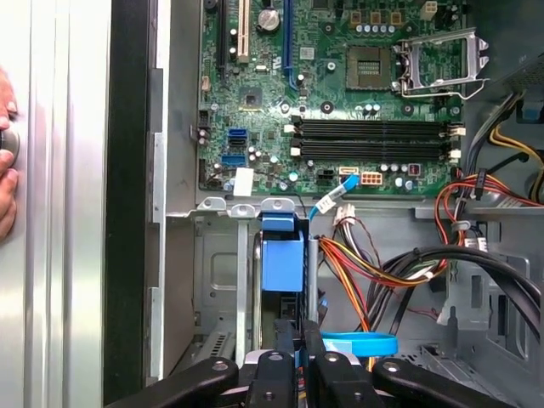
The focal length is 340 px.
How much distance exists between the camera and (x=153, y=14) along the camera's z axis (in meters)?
0.164

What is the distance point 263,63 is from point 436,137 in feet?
0.571

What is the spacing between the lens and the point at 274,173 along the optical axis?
0.315m

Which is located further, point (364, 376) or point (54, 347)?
point (54, 347)

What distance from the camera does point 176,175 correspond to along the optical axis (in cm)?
26.6

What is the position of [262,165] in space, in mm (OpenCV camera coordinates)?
(-9, -40, 315)

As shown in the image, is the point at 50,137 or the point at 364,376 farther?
the point at 50,137

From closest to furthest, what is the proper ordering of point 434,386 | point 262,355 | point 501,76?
point 434,386 < point 262,355 < point 501,76

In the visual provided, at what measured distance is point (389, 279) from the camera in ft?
0.835

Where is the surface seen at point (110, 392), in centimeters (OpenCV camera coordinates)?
(-7.8, 8.8, 16.0)

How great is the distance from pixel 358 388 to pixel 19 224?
37.9cm

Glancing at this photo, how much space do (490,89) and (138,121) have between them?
0.295 metres

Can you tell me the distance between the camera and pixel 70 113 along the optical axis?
0.340 m

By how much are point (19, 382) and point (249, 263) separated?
0.326 metres

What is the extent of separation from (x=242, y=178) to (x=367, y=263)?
0.115 meters

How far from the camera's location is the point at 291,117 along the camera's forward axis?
316 mm

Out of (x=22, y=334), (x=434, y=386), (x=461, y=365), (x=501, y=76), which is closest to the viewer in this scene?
(x=434, y=386)

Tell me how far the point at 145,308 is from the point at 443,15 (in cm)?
35.0

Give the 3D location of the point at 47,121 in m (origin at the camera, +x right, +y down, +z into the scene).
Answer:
(-0.230, -0.089, 0.340)

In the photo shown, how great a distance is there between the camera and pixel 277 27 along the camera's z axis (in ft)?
1.025

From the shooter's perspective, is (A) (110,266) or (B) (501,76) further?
(B) (501,76)

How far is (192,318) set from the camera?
31.1 cm

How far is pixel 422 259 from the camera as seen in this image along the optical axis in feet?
0.879
